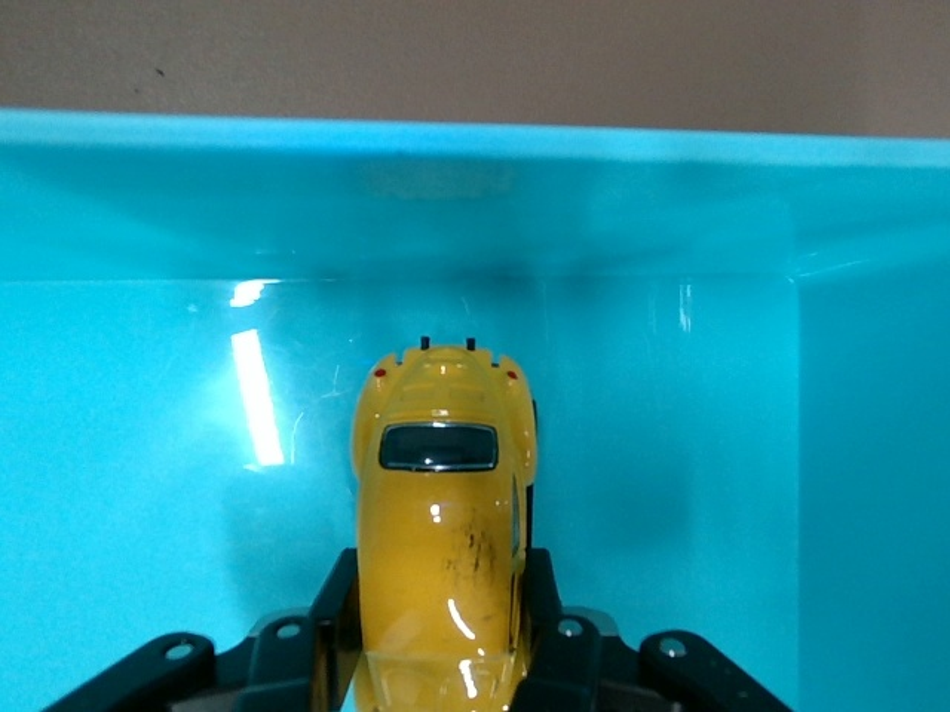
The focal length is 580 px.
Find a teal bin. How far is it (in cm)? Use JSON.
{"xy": [720, 304], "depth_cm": 18.8}
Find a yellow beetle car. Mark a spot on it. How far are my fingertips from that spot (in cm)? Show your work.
Where the fingertips would meet: pixel (443, 579), depth ~ 16.4 cm
Yellow beetle car: pixel (443, 429), depth ~ 13.1 cm
Ahead = object depth - fingertip depth = 13.1 - 16.4 = -3.3 cm
Right of the fingertips ~ 0.2 cm
Down from the fingertips ~ -4.7 cm
Total distance = sqrt(ahead**2 + right**2 + down**2) = sqrt((-3.3)**2 + 0.2**2 + (-4.7)**2) = 5.7 cm
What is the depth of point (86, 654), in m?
0.161
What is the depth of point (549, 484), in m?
0.180
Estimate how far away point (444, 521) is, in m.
0.126
